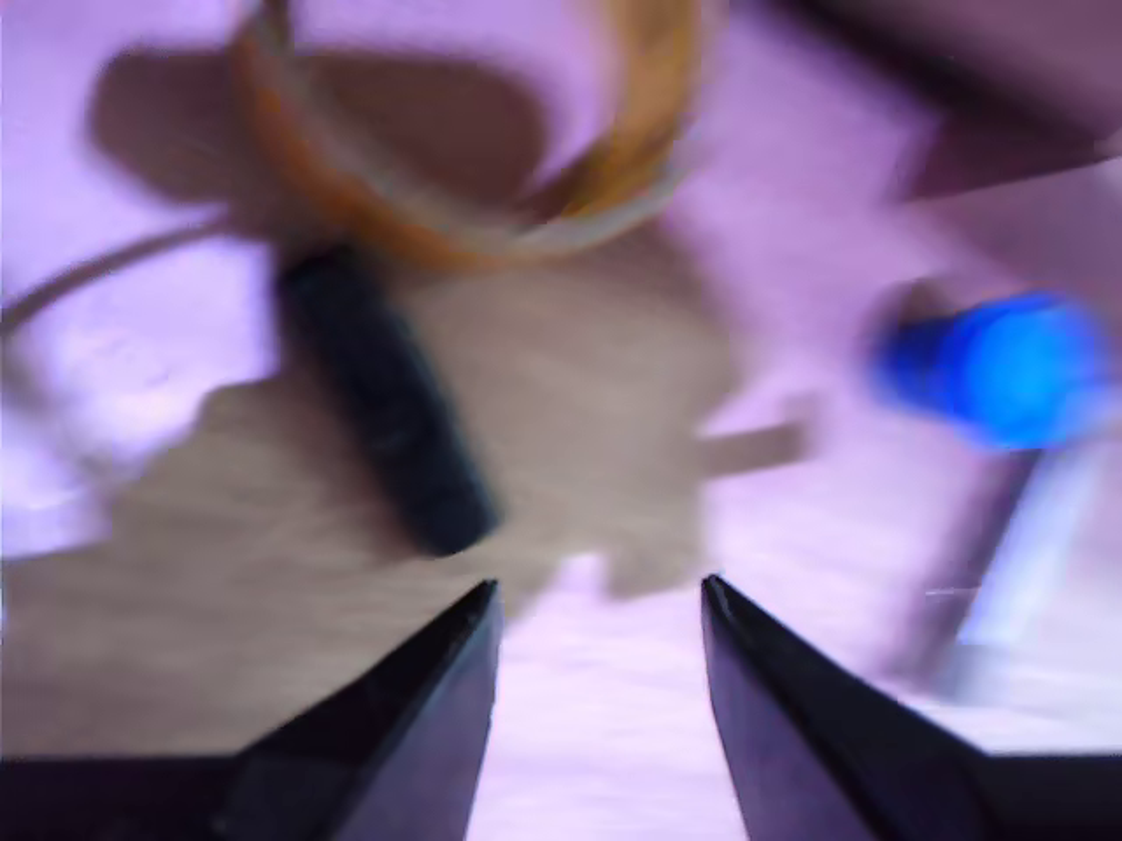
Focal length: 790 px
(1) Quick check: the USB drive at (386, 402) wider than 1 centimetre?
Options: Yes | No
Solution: Yes
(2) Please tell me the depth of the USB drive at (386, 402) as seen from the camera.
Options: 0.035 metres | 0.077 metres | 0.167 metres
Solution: 0.167 metres
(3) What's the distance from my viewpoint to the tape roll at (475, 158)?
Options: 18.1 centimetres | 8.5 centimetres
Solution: 18.1 centimetres
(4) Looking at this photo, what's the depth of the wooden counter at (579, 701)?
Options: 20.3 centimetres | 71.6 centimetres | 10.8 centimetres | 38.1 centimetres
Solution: 20.3 centimetres
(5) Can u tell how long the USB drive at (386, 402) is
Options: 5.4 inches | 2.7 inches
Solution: 2.7 inches
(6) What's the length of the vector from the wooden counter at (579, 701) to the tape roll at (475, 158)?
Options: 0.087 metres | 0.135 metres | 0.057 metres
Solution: 0.135 metres
